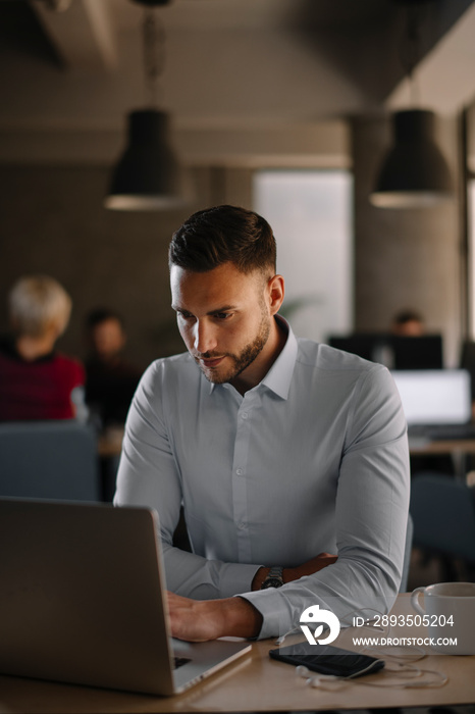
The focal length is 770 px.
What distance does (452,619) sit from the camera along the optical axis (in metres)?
1.06

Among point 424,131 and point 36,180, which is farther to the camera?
point 36,180

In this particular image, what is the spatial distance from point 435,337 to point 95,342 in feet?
8.16

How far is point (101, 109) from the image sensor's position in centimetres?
607

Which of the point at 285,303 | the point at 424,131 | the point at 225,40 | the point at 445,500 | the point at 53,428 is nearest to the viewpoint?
the point at 445,500

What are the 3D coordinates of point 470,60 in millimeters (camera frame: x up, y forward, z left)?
(1938, 5070, -1524)

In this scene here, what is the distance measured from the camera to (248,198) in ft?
30.3

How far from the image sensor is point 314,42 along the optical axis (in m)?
6.04

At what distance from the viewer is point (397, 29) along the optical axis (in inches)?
226

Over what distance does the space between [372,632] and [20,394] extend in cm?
299

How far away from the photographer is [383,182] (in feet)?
15.5

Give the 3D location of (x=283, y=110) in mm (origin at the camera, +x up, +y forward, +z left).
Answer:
(1931, 6078, -364)

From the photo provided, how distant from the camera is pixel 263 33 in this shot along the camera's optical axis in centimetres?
601

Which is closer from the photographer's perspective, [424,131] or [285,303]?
[424,131]

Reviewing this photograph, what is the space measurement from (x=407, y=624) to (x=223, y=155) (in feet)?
25.7

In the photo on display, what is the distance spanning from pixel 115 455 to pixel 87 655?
3001 mm

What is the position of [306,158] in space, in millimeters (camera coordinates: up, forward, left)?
(2235, 8734, -776)

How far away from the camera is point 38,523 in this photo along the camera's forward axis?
36.6 inches

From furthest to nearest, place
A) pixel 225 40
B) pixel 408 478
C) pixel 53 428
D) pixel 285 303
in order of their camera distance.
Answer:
pixel 285 303 > pixel 225 40 > pixel 53 428 > pixel 408 478

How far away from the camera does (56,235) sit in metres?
9.09

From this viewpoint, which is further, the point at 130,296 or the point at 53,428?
the point at 130,296

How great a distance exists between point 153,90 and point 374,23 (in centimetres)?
180

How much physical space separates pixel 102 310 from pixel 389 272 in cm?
232
